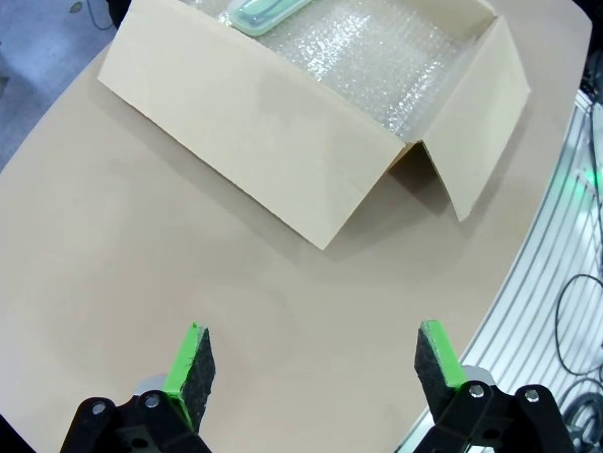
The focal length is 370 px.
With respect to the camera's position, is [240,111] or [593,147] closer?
[240,111]

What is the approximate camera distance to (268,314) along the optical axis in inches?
14.70

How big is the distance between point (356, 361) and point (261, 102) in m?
0.282

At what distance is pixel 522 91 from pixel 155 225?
48.5 cm

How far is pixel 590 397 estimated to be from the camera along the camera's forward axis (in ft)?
1.747

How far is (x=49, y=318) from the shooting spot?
1.129ft

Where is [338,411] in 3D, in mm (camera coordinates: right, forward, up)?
(40, 362, -200)

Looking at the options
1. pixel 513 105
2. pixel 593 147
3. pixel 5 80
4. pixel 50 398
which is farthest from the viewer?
pixel 5 80

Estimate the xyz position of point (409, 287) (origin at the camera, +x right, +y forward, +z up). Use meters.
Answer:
(0.120, 0.394, -0.068)

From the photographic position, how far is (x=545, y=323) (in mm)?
548

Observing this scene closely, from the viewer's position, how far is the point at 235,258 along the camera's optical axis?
1.246 feet

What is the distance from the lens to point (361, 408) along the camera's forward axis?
0.365 m

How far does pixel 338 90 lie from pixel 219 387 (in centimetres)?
35.8

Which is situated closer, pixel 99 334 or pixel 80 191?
pixel 99 334

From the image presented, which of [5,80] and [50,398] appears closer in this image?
[50,398]

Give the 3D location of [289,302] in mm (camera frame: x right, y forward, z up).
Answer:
(-12, 378, -79)

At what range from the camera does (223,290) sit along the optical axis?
373 millimetres

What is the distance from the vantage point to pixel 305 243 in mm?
390

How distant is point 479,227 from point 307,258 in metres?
0.216

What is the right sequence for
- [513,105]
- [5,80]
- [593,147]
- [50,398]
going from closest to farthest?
1. [50,398]
2. [513,105]
3. [593,147]
4. [5,80]

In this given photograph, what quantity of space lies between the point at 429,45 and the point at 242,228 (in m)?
0.351

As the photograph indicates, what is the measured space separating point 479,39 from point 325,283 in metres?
0.344

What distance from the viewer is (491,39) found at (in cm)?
34.3
